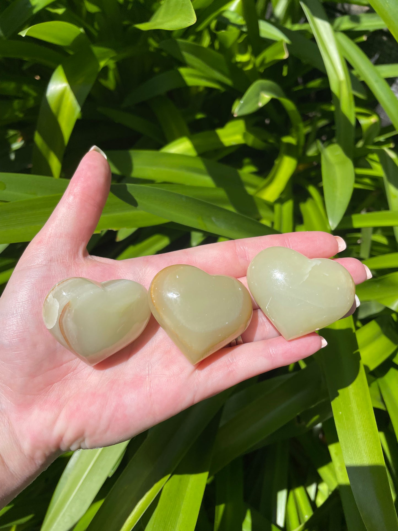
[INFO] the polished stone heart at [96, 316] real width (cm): 5.1
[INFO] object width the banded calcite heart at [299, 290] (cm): 5.3
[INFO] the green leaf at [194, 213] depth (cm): 30.1
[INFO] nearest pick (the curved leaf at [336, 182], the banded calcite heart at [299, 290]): banded calcite heart
